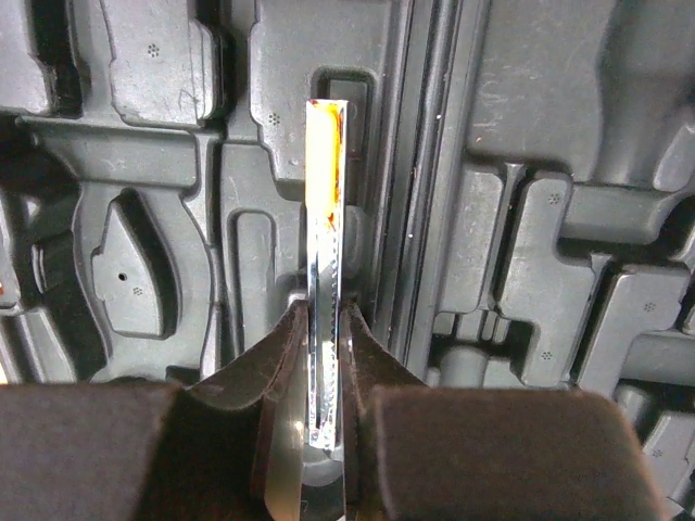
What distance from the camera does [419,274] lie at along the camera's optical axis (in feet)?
0.436

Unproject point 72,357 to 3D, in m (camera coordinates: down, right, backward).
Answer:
(0.040, -0.108, -0.167)

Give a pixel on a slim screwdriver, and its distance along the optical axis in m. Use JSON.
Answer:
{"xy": [325, 217], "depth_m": 0.122}

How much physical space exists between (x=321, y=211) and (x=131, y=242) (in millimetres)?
75

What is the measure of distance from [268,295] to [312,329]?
0.127 feet

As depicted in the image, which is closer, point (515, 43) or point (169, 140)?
point (515, 43)

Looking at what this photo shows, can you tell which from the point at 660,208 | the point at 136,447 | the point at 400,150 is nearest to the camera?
the point at 136,447

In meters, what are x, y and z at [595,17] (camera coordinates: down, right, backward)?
(-0.067, 0.070, -0.117)

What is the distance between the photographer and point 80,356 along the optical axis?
17.0 cm

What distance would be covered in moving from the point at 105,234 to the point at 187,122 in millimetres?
55

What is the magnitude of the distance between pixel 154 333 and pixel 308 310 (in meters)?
0.069

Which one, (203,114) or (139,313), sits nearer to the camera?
(203,114)

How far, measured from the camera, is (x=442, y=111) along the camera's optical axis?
11.4 centimetres

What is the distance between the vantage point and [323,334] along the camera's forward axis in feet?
0.442

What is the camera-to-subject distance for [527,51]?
0.120 m

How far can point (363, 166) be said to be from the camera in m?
0.126

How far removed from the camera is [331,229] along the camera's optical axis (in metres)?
0.124

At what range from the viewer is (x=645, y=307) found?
137 millimetres
